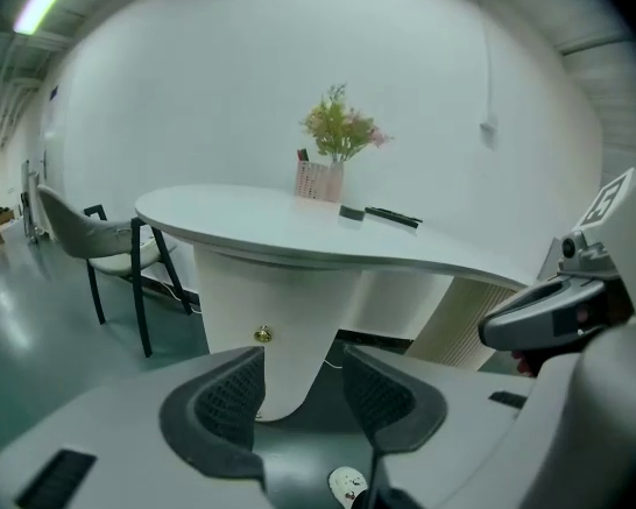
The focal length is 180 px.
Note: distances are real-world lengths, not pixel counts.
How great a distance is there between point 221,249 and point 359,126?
0.56 meters

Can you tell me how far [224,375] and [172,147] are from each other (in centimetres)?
105.9

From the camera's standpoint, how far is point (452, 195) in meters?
0.70

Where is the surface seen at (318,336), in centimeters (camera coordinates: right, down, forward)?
(0.2, 15.4, 31.3)

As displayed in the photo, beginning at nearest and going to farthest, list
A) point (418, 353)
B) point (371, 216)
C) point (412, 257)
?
point (412, 257), point (371, 216), point (418, 353)

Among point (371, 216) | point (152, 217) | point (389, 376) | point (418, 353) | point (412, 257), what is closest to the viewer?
point (389, 376)

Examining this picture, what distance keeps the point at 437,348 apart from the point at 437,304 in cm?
44.0

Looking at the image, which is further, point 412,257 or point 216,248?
point 412,257

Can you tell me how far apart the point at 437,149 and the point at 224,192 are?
851 millimetres

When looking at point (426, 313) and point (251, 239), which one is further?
point (426, 313)

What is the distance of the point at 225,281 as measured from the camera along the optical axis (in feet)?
0.74

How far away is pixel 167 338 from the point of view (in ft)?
2.29

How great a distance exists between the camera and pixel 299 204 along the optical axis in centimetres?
37.2

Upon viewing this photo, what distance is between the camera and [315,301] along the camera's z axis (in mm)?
261

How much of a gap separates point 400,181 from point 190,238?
78.6cm

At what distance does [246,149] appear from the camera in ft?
2.15

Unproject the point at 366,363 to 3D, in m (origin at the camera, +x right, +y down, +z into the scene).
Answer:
(0.022, 0.049, 0.070)

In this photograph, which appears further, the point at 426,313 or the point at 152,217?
the point at 426,313

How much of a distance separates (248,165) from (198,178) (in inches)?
10.46

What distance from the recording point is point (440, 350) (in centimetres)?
53.5

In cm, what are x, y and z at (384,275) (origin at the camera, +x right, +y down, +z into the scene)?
(33.2, 10.2, 84.6)

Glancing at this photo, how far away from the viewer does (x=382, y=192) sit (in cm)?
71.2

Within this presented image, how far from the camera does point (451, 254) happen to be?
28.5cm
